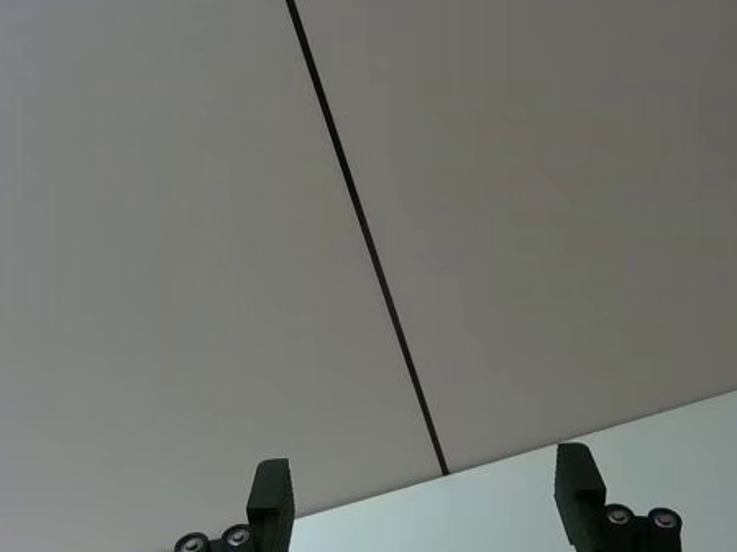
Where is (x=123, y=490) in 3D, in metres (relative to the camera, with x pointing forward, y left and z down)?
(0.426, 0.158, 0.139)

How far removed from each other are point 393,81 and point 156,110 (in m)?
0.118

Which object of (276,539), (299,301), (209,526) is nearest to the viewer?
(276,539)

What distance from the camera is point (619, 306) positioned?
37.6 cm

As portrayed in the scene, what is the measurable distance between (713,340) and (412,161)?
0.221 meters

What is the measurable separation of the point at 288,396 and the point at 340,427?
4.0cm

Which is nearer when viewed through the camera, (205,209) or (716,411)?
(205,209)

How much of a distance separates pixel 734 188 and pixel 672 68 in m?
0.080

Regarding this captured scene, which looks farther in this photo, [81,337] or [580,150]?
[81,337]

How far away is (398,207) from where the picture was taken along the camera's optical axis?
1.145 ft

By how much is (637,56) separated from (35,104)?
0.299 metres

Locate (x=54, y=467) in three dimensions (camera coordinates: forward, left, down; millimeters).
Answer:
(417, 197, 121)

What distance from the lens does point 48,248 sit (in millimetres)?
356

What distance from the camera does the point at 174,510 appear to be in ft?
1.422

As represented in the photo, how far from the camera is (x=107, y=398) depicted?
0.397 metres

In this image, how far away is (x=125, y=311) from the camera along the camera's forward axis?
37.2 centimetres

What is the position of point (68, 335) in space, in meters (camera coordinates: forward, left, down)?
(0.378, 0.171, 0.034)

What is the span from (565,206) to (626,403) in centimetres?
14.5

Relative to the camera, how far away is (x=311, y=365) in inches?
15.31

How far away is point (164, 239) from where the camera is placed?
355mm

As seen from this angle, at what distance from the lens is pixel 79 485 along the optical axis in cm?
42.3

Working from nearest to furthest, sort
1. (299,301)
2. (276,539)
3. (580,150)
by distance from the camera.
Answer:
(276,539)
(580,150)
(299,301)

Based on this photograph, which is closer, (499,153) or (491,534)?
(499,153)
